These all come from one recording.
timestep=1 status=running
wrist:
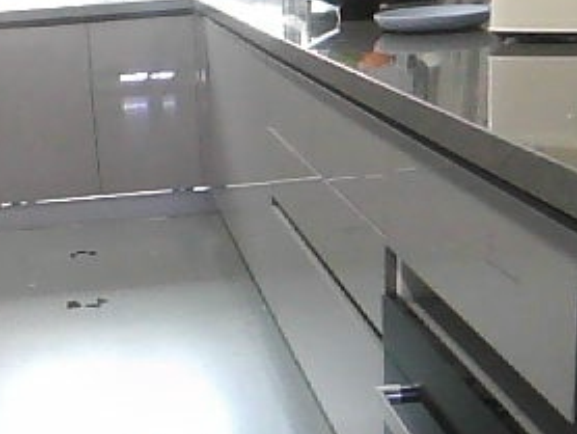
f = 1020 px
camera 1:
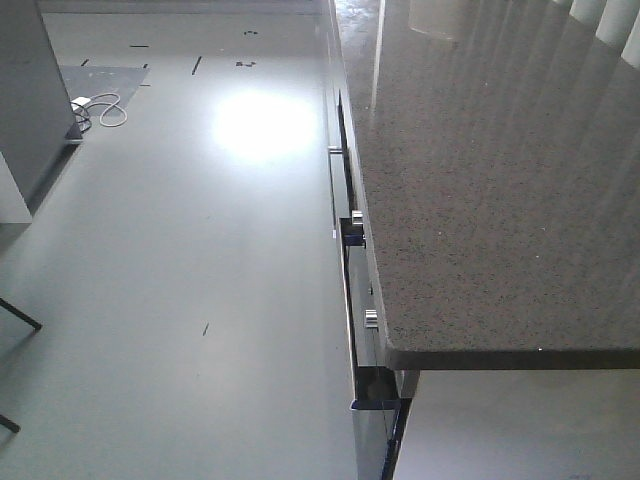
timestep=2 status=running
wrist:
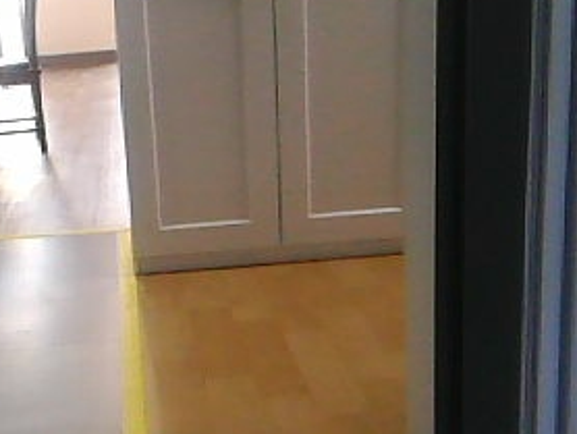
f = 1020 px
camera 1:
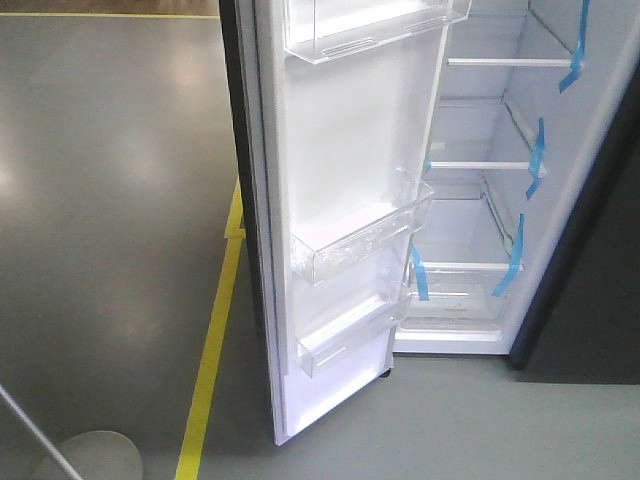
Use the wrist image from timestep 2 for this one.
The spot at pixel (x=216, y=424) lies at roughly 2.03 meters from the camera.
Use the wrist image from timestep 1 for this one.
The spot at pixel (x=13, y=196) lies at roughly 3.82 meters from the camera.
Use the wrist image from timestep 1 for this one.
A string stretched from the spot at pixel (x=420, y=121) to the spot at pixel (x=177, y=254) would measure 2.28 meters.
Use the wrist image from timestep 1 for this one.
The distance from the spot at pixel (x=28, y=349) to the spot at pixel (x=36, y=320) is 0.22 meters.
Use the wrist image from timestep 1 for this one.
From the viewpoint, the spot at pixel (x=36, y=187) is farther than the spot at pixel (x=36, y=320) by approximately 0.96 meters.
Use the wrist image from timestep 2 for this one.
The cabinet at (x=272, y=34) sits 3.30 meters from the camera.
